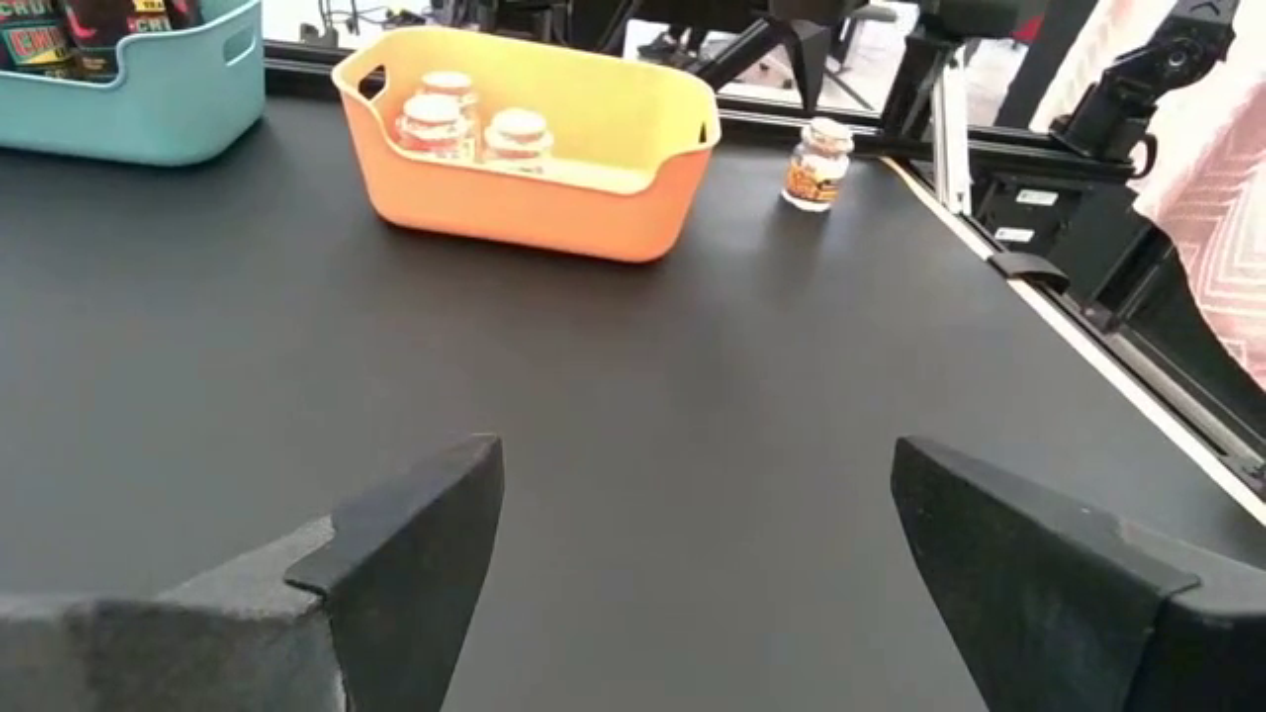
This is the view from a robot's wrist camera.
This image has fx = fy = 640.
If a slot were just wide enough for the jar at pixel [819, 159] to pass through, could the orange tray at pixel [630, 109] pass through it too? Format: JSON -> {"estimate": "no"}
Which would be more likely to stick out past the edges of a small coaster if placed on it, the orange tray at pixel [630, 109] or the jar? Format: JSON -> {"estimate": "the orange tray"}
